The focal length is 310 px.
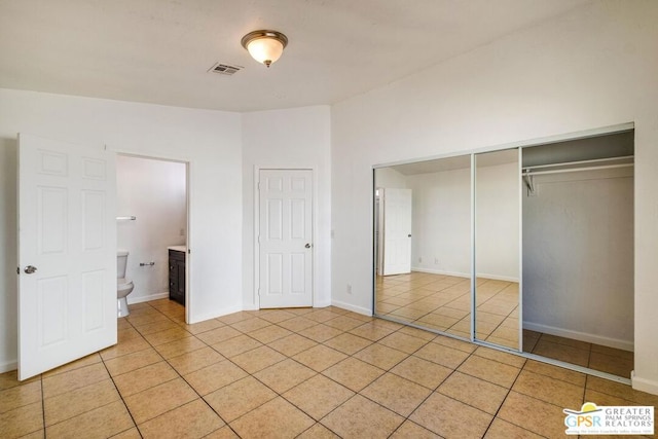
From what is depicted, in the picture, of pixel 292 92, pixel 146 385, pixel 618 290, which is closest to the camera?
pixel 146 385

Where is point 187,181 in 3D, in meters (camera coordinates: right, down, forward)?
(-1.81, -0.49, 3.92)

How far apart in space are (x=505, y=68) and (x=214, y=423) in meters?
3.72

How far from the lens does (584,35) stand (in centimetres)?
243

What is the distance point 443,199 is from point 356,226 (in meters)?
1.21

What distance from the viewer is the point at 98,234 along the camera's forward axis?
10.1 ft

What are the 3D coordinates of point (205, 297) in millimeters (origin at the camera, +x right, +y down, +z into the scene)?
(-1634, 1030, 4031)

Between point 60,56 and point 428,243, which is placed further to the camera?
point 428,243

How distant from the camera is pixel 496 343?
307 cm

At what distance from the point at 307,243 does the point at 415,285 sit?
1.59 meters

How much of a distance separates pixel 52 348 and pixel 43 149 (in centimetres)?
176

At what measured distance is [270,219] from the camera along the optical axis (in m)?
4.41

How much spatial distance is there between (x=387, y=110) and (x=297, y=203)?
174cm

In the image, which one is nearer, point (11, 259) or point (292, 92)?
point (11, 259)

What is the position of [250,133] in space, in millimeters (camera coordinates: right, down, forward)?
(-1125, -1235, 4371)

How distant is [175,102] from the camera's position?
373 cm

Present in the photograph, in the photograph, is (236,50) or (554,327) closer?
(236,50)

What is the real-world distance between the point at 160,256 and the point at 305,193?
106 inches

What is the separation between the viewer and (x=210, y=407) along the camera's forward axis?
215 cm

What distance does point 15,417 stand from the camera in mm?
2062

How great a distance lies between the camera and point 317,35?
2543 mm

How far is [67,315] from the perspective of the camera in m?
2.84

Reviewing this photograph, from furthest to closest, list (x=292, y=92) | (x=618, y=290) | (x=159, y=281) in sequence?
(x=159, y=281), (x=292, y=92), (x=618, y=290)
